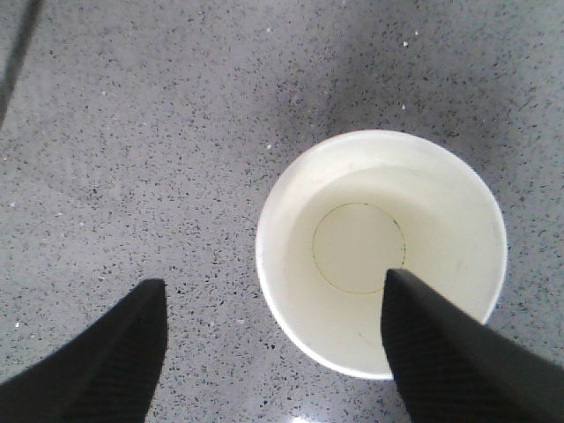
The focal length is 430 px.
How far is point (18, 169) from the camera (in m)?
0.321
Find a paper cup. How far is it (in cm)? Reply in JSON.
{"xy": [322, 257], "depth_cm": 28.3}
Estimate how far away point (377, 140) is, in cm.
17.1
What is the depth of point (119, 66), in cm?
32.3
